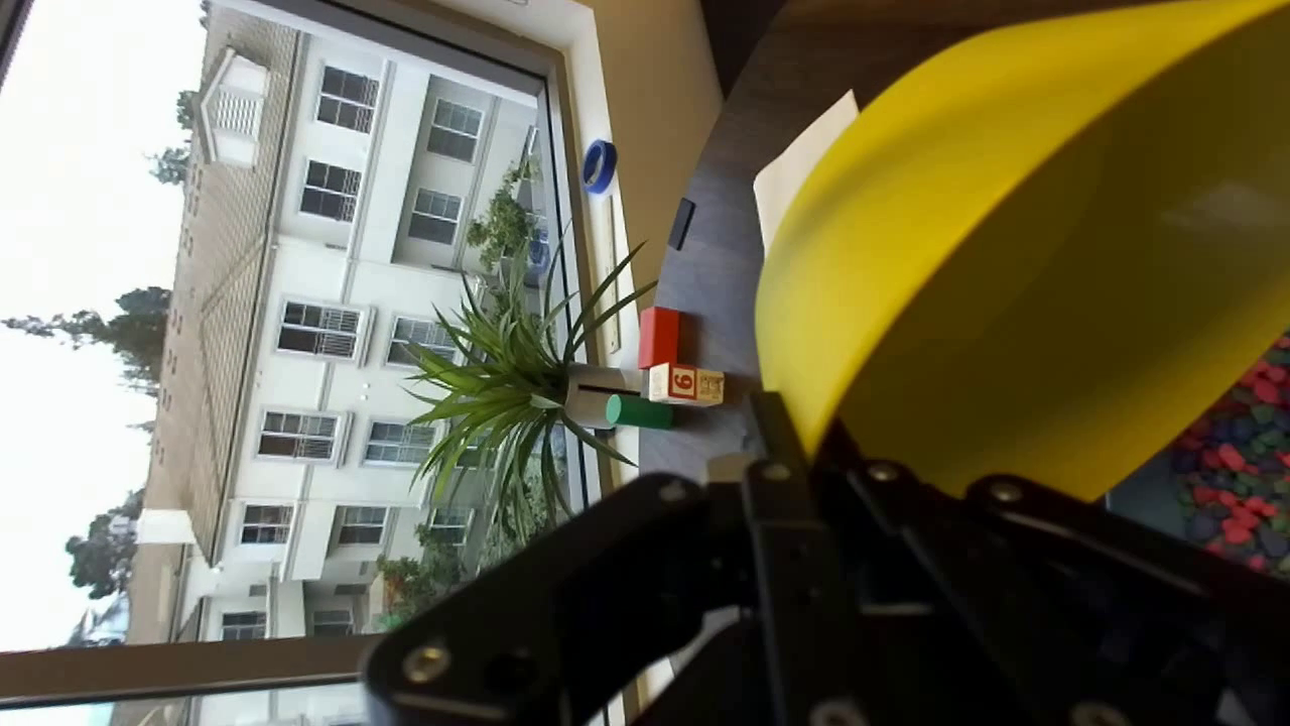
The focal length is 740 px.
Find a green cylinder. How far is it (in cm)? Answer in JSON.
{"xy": [629, 409], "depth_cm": 69.1}
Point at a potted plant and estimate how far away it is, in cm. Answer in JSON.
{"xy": [521, 389], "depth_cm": 105.8}
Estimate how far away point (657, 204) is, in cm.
133.8
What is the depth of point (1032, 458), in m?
0.230
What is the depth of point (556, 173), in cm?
147.9
